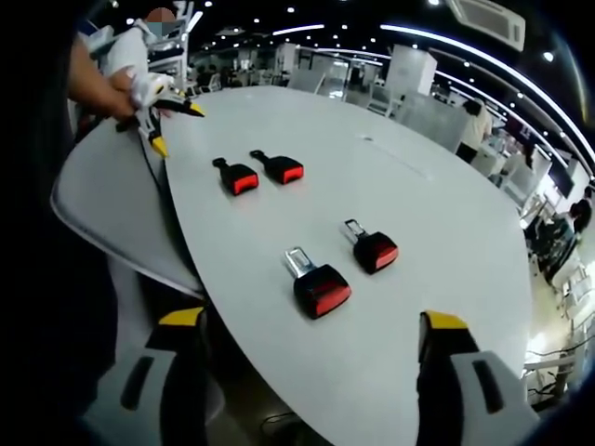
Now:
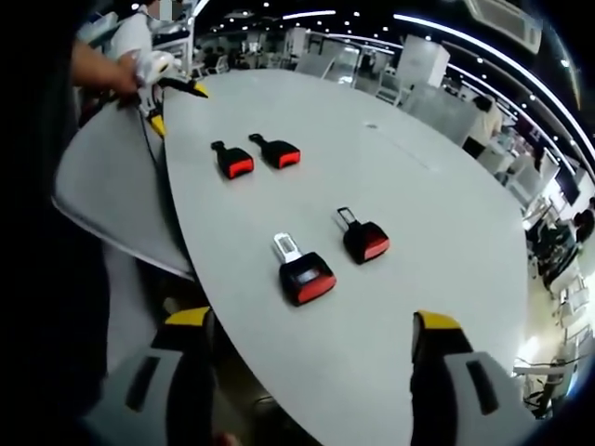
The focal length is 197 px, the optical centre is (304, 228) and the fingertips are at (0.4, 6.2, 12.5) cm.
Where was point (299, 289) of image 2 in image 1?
[317, 302]
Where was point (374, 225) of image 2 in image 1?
[382, 235]
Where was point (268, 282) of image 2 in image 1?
[282, 296]
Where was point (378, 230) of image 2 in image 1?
[387, 240]
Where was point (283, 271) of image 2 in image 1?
[297, 286]
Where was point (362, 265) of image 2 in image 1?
[373, 274]
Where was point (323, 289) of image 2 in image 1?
[339, 300]
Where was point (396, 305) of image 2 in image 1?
[409, 313]
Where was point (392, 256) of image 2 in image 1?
[401, 265]
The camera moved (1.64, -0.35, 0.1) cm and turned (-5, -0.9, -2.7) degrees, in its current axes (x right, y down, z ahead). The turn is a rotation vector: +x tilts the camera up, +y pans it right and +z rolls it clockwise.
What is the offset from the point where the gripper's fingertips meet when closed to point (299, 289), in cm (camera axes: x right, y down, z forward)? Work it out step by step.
In image 1: (317, 302)
Lens distortion: small
Without the rotation = (317, 302) rotated by (5, 0.9, 2.7) degrees = (317, 284)
Parallax in x = 317 - 299 = 18 px
Pixels from centre = 317 - 304 = 13 px
Depth = (focal length · move right - pixels from centre · move ahead) / parallax = (197 · 1.64 - 13 · 0.1) / 18 = (323.08 - 1.3) / 18 = 321.78 / 18 = 17.9 cm
Right of the camera ≈ -0.4 cm
Down from the camera ≈ 5.8 cm
From the fingertips = (right, down, depth) - fingertips = (-0.4, 5.8, 17.9) - (0.4, 6.2, 12.5) = (-0.8, -0.4, 5.4) cm
Between the fingers? no
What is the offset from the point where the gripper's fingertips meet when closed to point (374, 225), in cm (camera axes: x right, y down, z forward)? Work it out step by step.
In image 1: (382, 235)
Lens distortion: too large to triangulate
Estimated depth ≈ 24.8 cm
Right of the camera ≈ 9.2 cm
Down from the camera ≈ -0.4 cm
From the fingertips = (right, down, depth) - fingertips = (9.2, -0.4, 24.8) - (0.4, 6.2, 12.5) = (8.8, -6.6, 12.3) cm
Between the fingers? no
